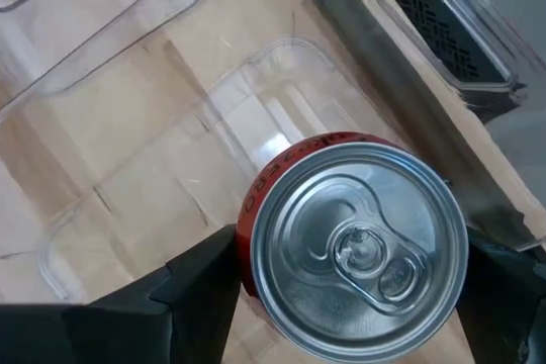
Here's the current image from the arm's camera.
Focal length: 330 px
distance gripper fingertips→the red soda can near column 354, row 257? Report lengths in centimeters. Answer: 2.6cm
